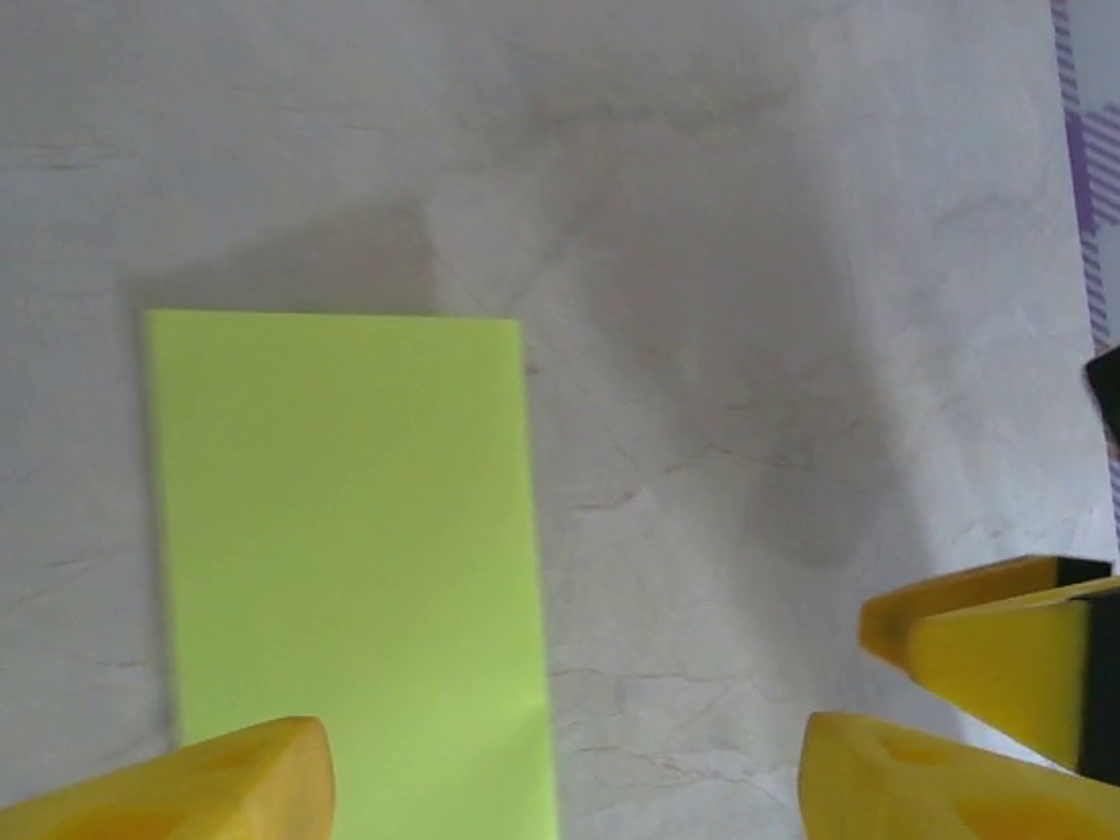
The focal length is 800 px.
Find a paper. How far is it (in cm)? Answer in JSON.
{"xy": [350, 546], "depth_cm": 20.3}
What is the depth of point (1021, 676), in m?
0.17
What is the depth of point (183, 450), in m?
0.18
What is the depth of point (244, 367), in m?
0.19
